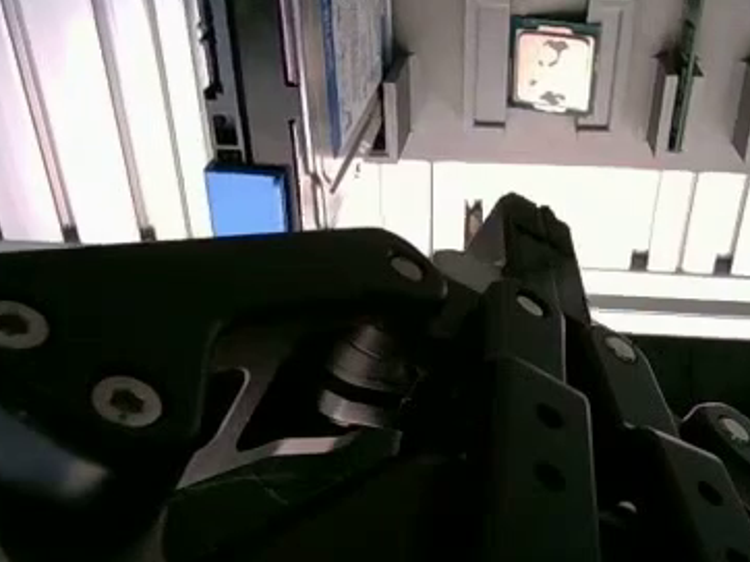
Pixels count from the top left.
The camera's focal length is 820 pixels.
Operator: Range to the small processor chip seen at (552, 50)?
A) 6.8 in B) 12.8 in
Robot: B)
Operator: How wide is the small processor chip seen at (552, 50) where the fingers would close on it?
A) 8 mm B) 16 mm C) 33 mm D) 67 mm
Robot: C)
